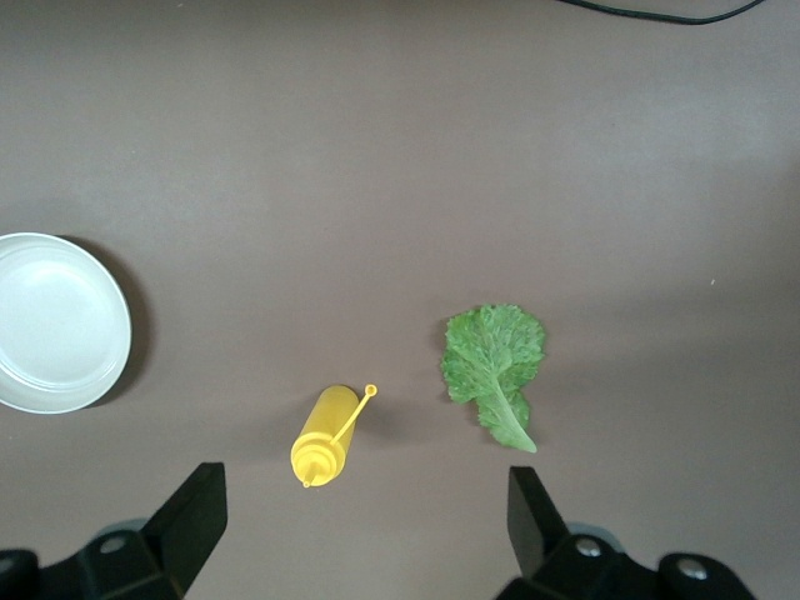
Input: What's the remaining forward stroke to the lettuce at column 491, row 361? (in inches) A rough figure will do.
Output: 14 inches.
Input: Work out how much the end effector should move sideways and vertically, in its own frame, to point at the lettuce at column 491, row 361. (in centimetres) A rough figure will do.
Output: Right: 11 centimetres / down: 5 centimetres.
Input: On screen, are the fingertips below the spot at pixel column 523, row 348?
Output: Yes.
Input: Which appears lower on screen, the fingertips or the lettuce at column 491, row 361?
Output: The fingertips.
